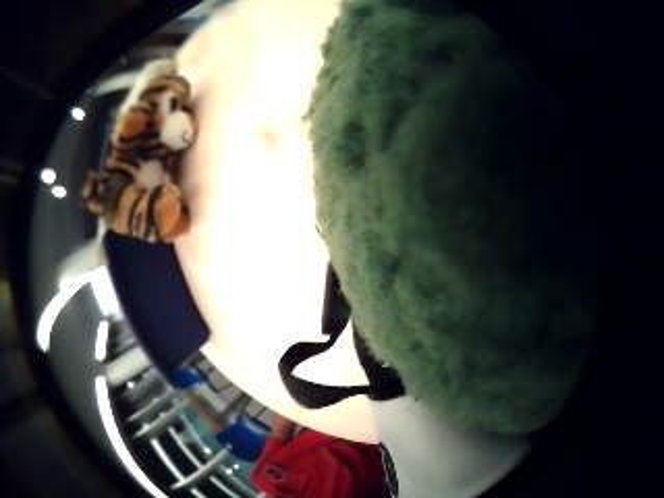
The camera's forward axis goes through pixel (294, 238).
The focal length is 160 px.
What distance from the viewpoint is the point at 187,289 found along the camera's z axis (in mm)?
176

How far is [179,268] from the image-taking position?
173 mm

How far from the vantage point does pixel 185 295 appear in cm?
17.1
